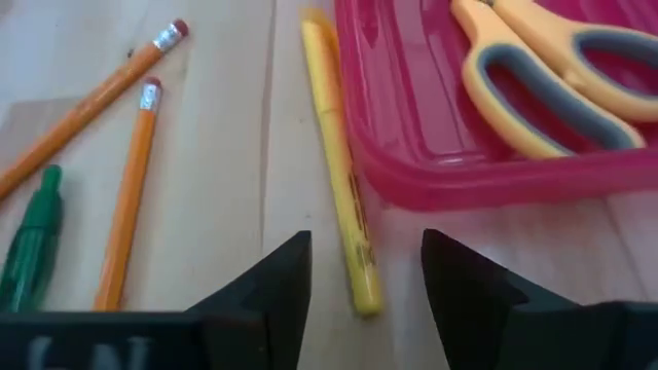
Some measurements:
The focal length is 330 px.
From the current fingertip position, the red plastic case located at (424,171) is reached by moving two centimetres to the right, two centimetres up and one centimetre forward.
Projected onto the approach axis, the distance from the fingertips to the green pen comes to one centimetre.
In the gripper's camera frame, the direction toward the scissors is up.
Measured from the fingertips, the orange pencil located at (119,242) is nine centimetres away.
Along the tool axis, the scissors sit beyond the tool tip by six centimetres.
